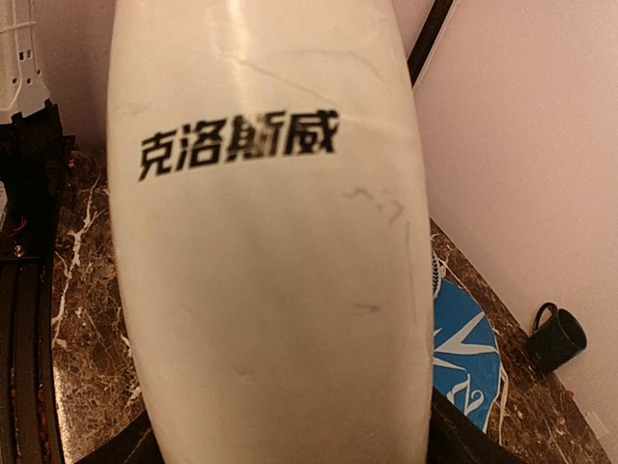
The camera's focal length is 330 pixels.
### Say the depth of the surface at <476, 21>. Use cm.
57.3 cm, roughly.

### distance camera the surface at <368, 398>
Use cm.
It's 5.1 cm away.

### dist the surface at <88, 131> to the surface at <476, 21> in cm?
Best guess: 84.9 cm.

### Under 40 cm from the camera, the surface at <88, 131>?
nope

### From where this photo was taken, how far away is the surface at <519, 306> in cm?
That's 54.8 cm.

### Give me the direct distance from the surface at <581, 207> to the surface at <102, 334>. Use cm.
73.6 cm

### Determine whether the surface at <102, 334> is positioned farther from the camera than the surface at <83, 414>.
yep

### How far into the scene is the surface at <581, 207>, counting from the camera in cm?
Roughly 44.2 cm from the viewpoint.

